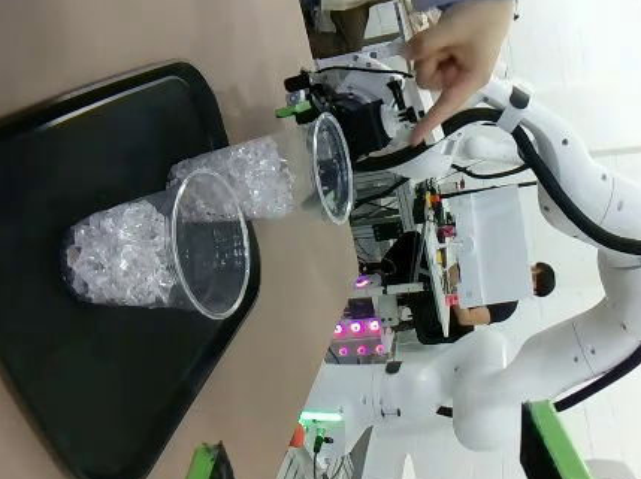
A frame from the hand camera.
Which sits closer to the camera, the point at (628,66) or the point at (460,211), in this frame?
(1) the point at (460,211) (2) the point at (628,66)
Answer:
1
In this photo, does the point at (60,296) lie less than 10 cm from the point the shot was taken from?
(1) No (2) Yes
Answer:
1
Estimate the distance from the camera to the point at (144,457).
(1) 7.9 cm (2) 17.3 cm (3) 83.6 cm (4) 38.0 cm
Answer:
4
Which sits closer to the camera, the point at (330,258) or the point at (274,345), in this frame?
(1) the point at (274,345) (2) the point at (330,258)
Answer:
1
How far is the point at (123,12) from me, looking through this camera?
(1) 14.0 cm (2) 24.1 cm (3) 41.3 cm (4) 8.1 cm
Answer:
3
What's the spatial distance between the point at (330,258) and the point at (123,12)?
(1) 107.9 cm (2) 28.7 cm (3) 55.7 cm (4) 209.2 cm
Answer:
3
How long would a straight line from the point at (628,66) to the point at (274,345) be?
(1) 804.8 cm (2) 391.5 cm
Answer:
2
